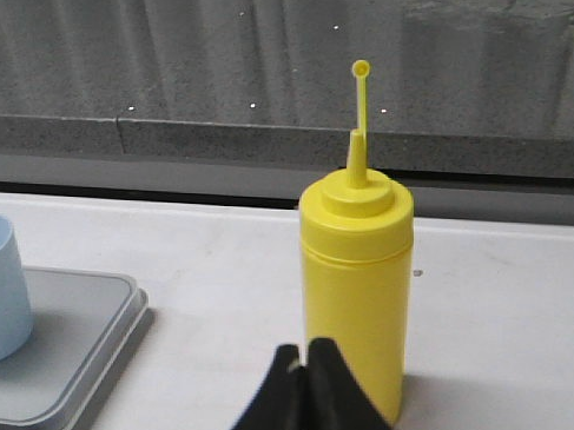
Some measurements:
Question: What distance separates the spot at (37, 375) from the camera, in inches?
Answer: Estimated at 15.3 in.

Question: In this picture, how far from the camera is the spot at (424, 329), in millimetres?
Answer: The depth is 453 mm.

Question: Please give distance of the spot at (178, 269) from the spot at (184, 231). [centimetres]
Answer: Looks like 6.2 cm.

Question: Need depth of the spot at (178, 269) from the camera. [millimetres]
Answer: About 535 mm from the camera.

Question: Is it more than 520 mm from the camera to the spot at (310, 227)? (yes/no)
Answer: no

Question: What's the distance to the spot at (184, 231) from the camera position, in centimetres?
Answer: 58.6 cm.

